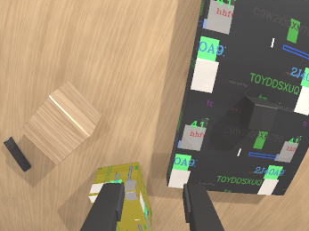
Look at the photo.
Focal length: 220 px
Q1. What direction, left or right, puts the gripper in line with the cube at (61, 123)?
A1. left

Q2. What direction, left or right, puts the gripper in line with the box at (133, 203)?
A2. left

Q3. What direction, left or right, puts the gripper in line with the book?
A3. right

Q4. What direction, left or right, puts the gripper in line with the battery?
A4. left

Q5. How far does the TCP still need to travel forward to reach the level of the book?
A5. 5.4 in

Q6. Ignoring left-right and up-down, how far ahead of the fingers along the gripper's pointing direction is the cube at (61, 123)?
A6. 4.2 in

